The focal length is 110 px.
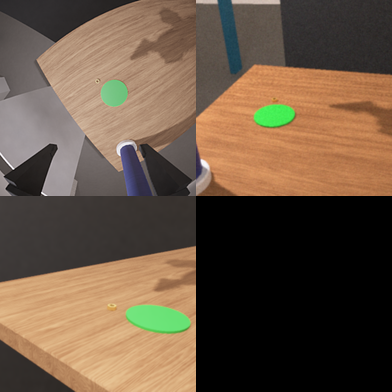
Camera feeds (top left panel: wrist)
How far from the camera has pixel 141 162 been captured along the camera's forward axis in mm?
1399

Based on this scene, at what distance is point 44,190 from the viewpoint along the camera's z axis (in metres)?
0.344

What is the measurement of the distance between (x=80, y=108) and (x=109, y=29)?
316mm

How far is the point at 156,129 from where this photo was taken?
402mm

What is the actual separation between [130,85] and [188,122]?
0.388 metres

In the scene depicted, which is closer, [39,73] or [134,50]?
[134,50]

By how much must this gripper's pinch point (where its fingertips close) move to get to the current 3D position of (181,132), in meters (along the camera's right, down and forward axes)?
(0.433, 0.130, 0.303)

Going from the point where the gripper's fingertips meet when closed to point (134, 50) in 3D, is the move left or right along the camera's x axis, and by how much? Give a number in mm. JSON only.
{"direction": "right", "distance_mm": 129}

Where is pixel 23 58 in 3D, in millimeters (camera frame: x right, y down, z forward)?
(-1011, -533, 1112)

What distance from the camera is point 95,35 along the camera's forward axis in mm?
332

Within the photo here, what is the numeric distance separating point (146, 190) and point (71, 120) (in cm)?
102.1

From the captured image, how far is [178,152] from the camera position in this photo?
4.460ft

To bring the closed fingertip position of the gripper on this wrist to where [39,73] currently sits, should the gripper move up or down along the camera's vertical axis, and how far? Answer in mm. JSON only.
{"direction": "up", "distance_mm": 360}

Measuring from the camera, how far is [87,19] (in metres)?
0.739

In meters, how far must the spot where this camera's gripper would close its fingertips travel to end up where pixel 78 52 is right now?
0.334

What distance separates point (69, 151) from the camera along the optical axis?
0.764 metres

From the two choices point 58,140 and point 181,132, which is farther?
point 58,140

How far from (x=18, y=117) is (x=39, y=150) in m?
0.230

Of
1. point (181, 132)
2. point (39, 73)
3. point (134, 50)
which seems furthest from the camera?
point (39, 73)

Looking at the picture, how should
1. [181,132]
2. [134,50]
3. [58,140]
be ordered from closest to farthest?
[134,50] → [181,132] → [58,140]

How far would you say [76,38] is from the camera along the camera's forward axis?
336mm

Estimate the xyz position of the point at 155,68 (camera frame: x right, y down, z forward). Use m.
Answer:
(0.219, -0.112, 0.347)

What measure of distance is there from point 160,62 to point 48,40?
1248 millimetres

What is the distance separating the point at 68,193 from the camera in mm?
447

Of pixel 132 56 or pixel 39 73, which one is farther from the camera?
pixel 39 73

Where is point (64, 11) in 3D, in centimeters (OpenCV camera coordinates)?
(-22.2, -55.8, 49.5)

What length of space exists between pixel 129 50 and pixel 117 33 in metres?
0.080
